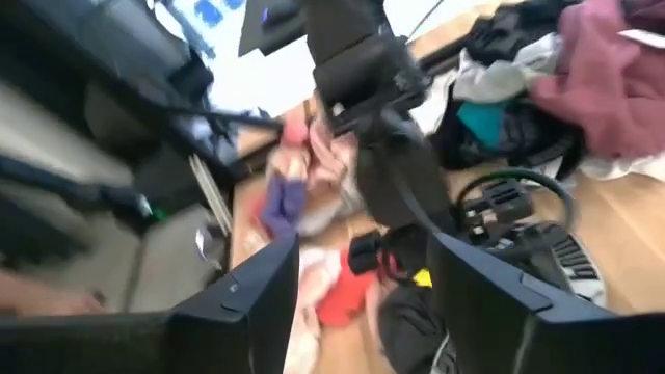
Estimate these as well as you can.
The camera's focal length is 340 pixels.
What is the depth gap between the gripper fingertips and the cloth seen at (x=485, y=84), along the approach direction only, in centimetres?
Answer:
It's 37.6 cm.
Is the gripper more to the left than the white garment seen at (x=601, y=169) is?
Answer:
yes
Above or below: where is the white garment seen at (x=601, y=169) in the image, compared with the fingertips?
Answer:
In the image, the white garment seen at (x=601, y=169) is above the fingertips.
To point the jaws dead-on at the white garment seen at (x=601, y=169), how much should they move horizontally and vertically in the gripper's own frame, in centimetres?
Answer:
Shift 29.0 cm right and 6.1 cm down.
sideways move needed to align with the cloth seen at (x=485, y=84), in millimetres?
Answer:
187 mm right, roughly.
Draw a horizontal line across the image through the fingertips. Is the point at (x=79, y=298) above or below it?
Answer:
The point at (x=79, y=298) appears below the fingertips in the image.
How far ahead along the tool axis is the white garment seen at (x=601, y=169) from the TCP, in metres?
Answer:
0.271 m more.
